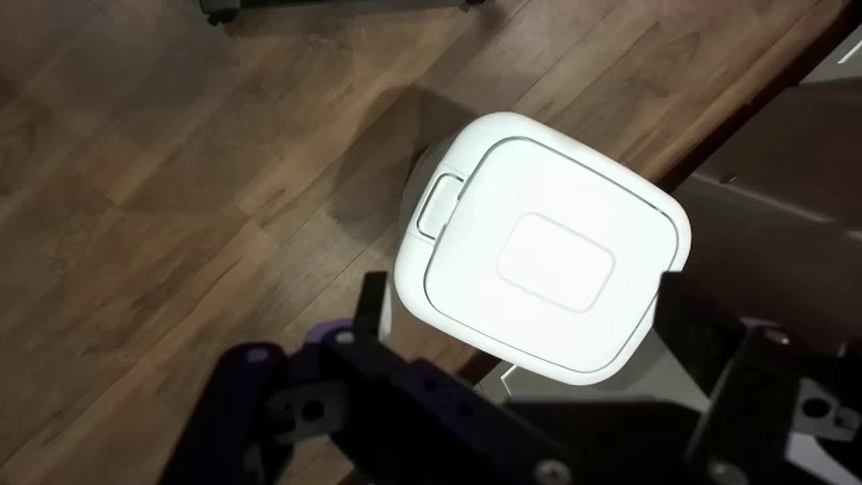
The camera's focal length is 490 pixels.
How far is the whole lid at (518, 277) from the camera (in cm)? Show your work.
True span ≈ 30.8 cm
Edges: (482, 350), (585, 145)
Span in pixels = √((585 - 482)² + (350 - 145)²) = 229 px
Distance from the camera = focal length × true span / span in pixels = 490 × 30.8 / 229 = 65.9 cm
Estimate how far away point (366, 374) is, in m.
0.099
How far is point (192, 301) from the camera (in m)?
1.239
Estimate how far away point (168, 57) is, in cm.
112.2
